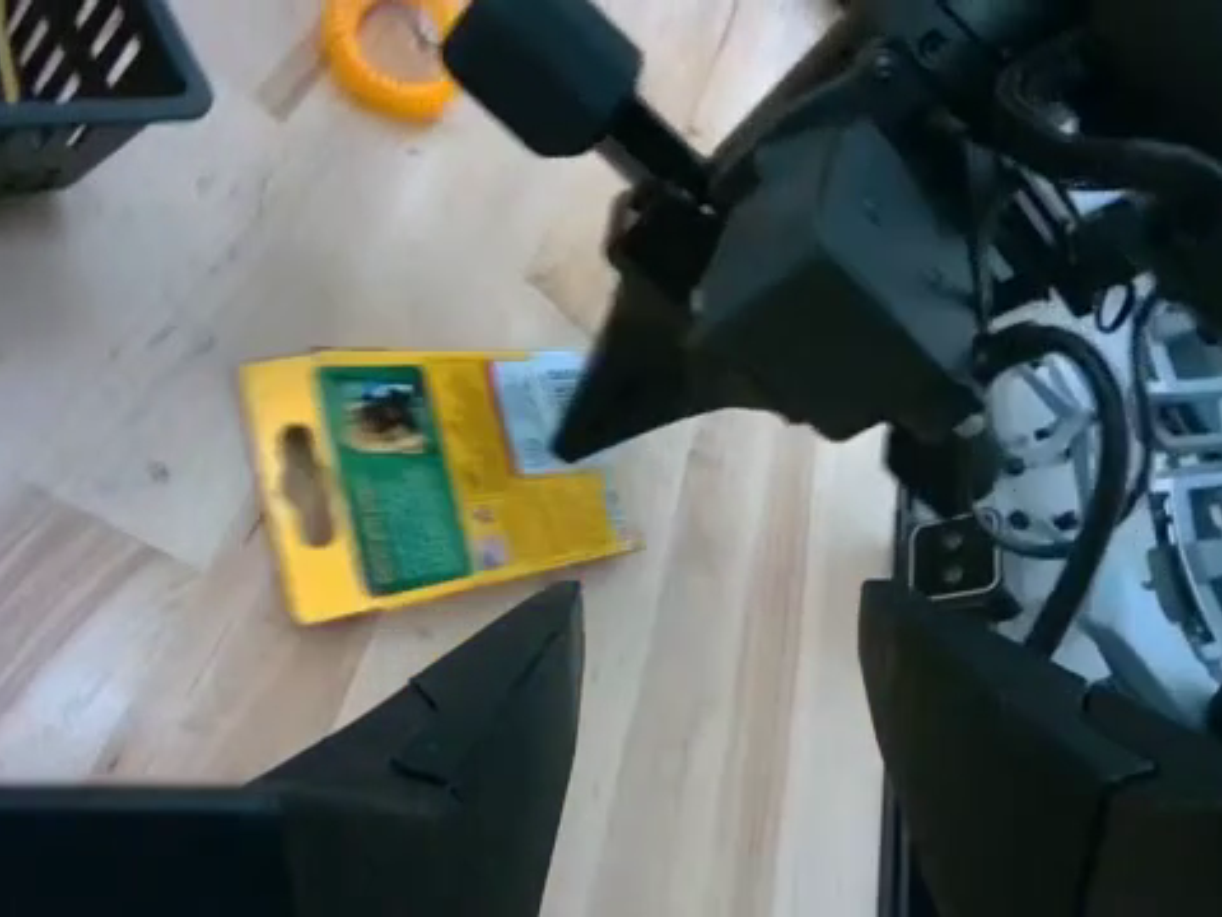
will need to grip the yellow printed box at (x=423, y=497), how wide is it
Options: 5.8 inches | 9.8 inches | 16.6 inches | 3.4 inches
3.4 inches

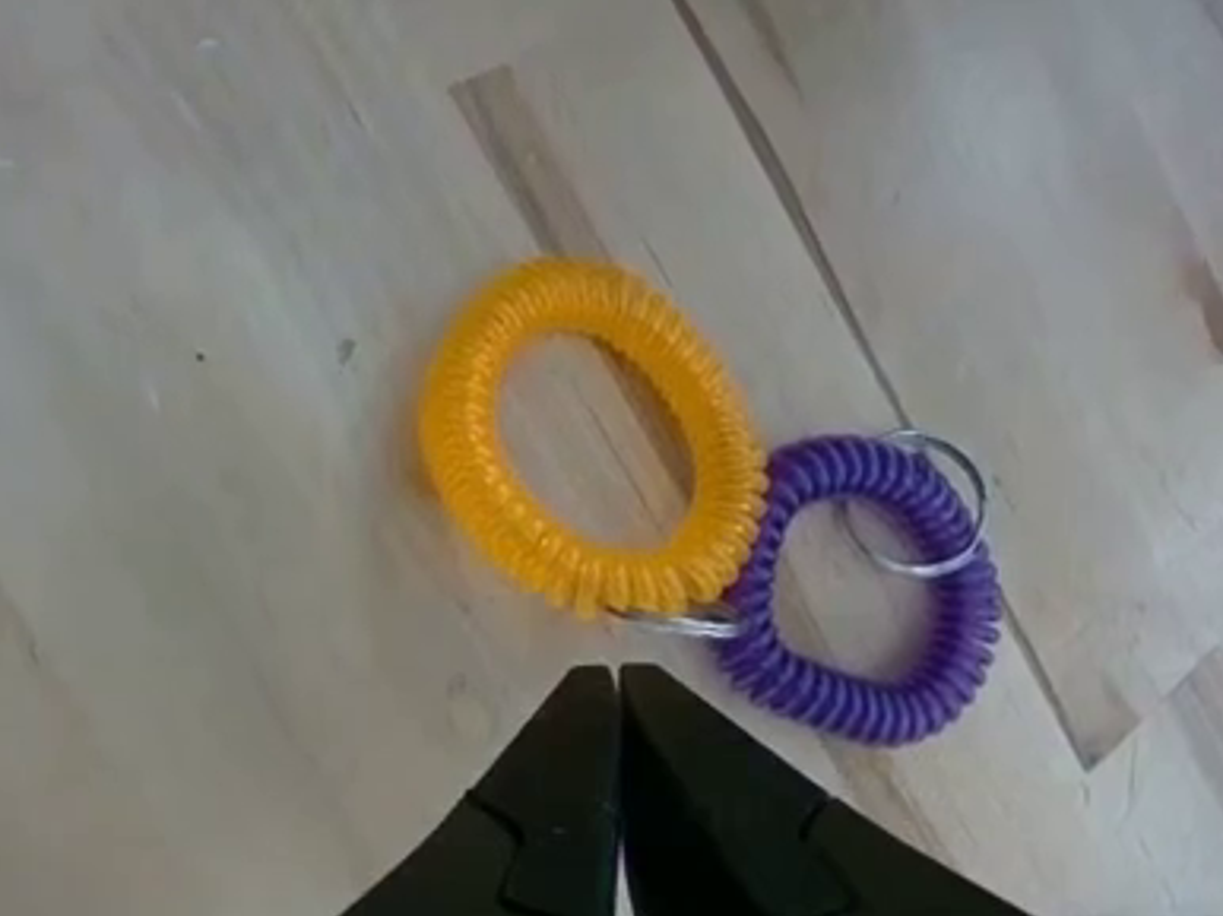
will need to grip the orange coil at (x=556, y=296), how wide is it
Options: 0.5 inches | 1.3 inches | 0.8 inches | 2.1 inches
2.1 inches

